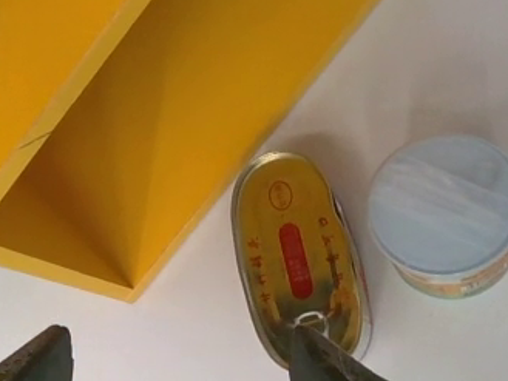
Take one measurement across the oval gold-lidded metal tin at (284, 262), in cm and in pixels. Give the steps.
Physical span ≈ 7.4 cm
Endpoints: (240, 274), (354, 245)
Span in the image = sqrt((354 - 240)^2 + (274 - 245)^2) = 118 px
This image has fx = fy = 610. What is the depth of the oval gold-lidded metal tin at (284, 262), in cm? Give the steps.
Distance from the camera = focal length * physical span / span in the image = 610 * 7.4 / 118 = 38.3 cm
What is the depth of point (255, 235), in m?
0.395
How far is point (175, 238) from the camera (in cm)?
45.6
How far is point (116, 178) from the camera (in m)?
0.488
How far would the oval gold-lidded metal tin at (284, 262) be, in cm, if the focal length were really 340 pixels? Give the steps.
Distance from the camera = focal length * physical span / span in the image = 340 * 7.4 / 118 = 21.3 cm
